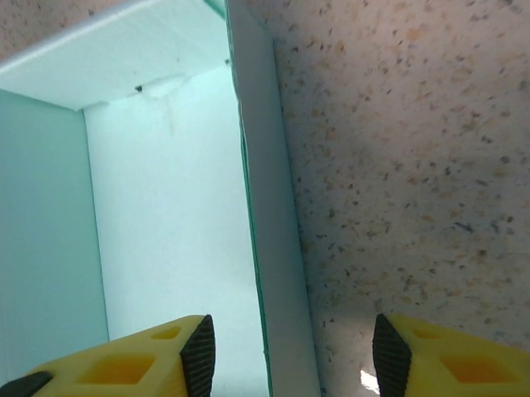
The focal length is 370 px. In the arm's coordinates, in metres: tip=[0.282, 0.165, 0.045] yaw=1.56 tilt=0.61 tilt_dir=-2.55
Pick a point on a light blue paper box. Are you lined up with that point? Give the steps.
Light blue paper box: at (141, 212)
Where the gripper would land if lowered straight down: (333, 299)
Error right in the picture: about -0.084 m
Error up in the picture: about 0.031 m
Picture right, in the arm's axes = (cos(yaw), sin(yaw)) = (cos(1.56), sin(1.56)) = (0.011, 1.000)
Picture up, in the arm's axes = (-sin(yaw), cos(yaw)) = (-1.000, 0.011)
Move = error right * picture right + error up * picture up = -0.084 * (0.011, 1.000) + 0.031 * (-1.000, 0.011) = (-0.032, -0.084) m
Target = tip + move = (0.282, 0.165) + (-0.032, -0.084) = (0.250, 0.081) m
Length of the move = sqrt((-0.032)^2 + (-0.084)^2) = 0.090 m
Lined up (within 0.02 m)? 0.090 >= 0.02, so no
